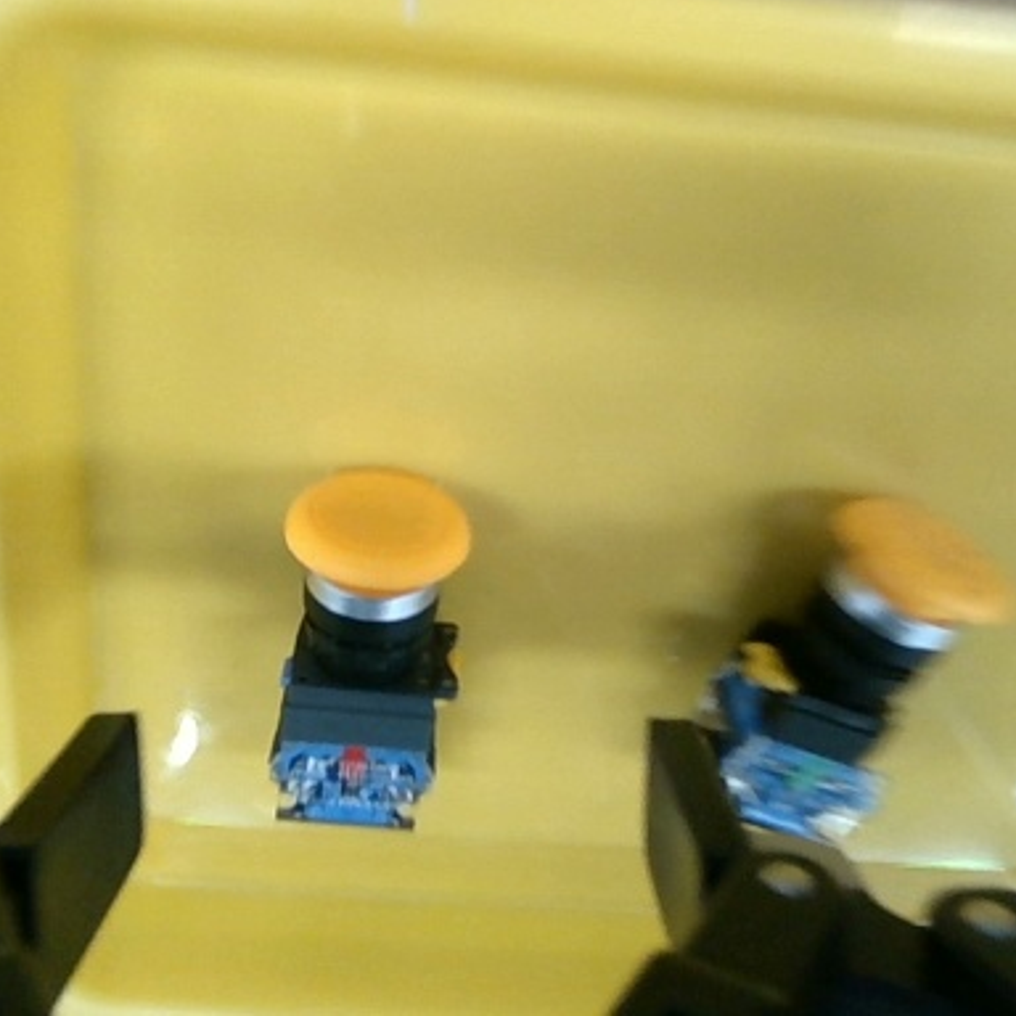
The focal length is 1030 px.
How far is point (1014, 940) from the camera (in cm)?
9.7
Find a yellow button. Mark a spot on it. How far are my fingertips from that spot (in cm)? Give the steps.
Where the fingertips would meet: pixel (404, 757), depth ≈ 16.4 cm
Yellow button: pixel (379, 533), depth ≈ 21.8 cm
Forward = object depth - fingertip depth = 21.8 - 16.4 = 5.4 cm
Right of the fingertips ≈ -0.9 cm
Down from the fingertips ≈ -2.8 cm
Total distance = √(forward² + right² + down²) = √(5.4² + (-0.9)² + (-2.8)²) = 6.1 cm
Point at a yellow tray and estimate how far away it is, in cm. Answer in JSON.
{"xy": [652, 255], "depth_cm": 21.9}
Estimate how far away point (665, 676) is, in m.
0.26
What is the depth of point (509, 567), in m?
0.25
